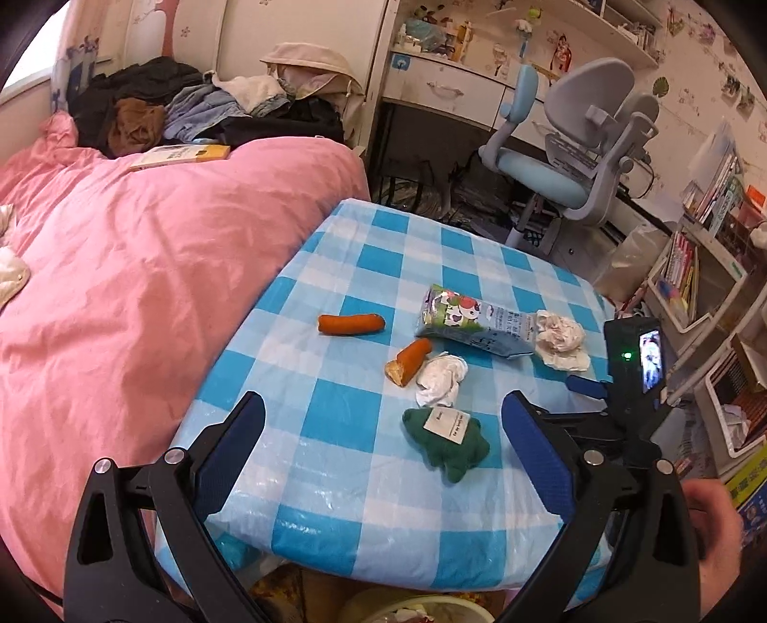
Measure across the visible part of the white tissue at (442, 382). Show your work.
Actual span ~ 3.8 cm
Edges: (419, 373), (458, 389)
Span in pixels = sqrt((458 - 419)**2 + (389 - 373)**2) = 42 px
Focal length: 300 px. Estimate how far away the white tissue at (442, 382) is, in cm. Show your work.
Distance = focal length * actual span / span in pixels = 300 * 3.8 / 42 = 27.1 cm
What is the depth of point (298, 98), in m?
0.698
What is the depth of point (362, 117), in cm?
83.1
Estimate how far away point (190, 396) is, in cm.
19.7
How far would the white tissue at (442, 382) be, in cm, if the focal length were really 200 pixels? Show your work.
Distance = focal length * actual span / span in pixels = 200 * 3.8 / 42 = 18.1 cm
